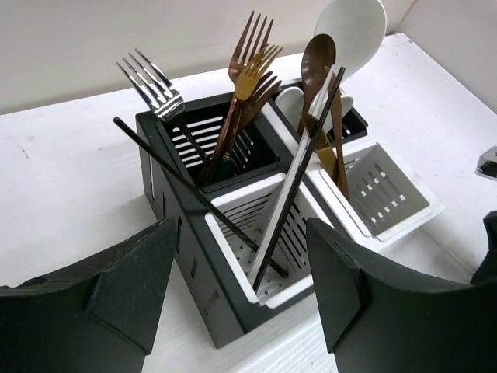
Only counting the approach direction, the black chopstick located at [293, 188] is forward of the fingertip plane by 7 centimetres.
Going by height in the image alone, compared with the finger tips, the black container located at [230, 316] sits lower.
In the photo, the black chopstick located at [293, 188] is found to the right of the gripper.
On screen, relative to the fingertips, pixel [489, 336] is lower.
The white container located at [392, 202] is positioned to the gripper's right.
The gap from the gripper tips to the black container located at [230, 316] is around 8 centimetres.
